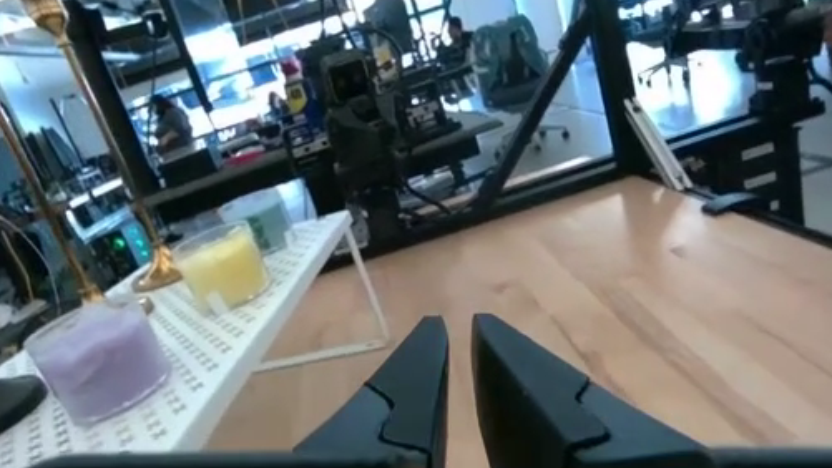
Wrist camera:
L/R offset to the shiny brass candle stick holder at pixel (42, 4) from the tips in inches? Left: 10.9 inches
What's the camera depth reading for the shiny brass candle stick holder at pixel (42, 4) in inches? 15.4 inches
